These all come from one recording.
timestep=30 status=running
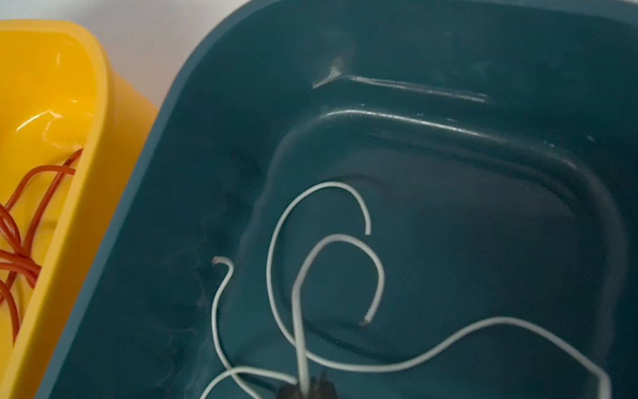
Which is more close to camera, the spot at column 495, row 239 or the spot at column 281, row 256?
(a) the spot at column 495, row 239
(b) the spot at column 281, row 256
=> a
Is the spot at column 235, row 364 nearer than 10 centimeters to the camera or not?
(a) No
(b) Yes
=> a
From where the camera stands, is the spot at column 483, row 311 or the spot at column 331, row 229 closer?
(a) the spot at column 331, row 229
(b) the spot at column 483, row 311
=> b
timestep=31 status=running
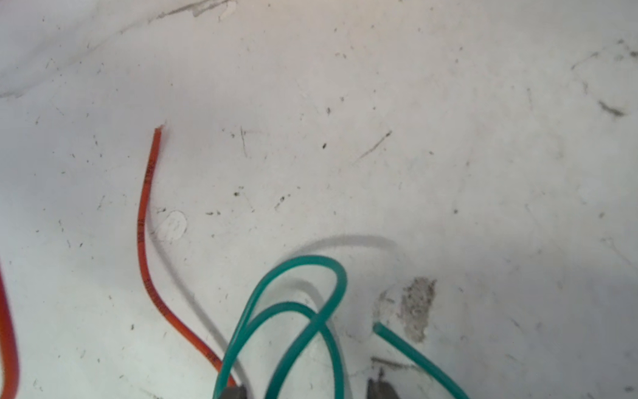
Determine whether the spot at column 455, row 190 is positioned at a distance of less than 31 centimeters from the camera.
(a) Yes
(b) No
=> a
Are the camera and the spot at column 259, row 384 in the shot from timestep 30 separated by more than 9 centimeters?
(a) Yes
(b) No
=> a
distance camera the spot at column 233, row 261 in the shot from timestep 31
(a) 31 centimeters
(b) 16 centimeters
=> b
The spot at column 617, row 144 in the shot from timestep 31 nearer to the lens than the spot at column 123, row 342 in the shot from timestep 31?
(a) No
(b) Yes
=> b
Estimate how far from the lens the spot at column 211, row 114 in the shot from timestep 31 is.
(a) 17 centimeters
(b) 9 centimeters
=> a
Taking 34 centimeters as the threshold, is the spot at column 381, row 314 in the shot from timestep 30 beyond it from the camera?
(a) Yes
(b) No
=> b
